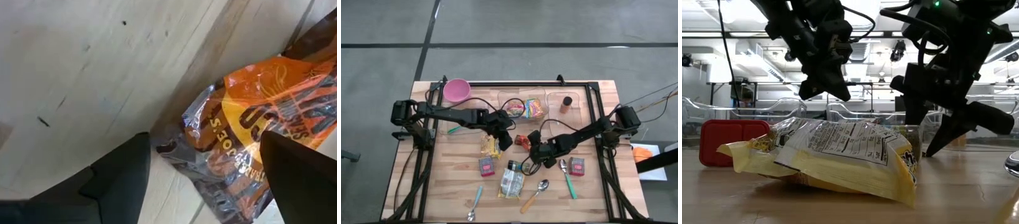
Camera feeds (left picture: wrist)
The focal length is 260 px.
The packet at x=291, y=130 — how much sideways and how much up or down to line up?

3.4 centimetres right, then 0.7 centimetres up

